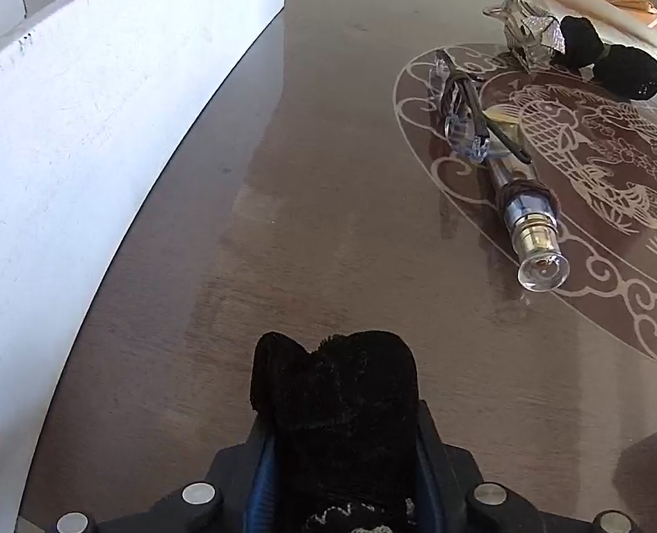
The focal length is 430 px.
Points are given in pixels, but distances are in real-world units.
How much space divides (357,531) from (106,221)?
0.143m

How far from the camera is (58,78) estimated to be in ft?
0.341

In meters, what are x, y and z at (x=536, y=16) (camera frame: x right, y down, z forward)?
(0.168, -0.212, 0.281)

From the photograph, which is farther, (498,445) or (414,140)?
(414,140)

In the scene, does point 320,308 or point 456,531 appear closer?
point 456,531

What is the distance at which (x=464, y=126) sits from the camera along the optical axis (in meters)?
0.200

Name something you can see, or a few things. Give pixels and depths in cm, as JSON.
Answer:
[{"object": "black cloth", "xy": [340, 407], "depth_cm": 10.0}]

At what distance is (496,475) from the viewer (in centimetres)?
12.1

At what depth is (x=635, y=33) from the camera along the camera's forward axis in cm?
39.5

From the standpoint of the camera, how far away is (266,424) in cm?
10.1

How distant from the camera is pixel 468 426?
0.431 feet

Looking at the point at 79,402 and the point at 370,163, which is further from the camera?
the point at 370,163

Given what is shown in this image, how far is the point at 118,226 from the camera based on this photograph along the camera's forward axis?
16.5 centimetres

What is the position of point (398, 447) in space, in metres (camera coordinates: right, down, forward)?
(0.017, 0.043, 0.095)

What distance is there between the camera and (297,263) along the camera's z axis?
0.169 meters

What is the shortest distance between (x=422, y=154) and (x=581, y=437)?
15.6 centimetres

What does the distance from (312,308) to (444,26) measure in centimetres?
33.1

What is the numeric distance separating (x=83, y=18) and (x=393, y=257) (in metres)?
0.148
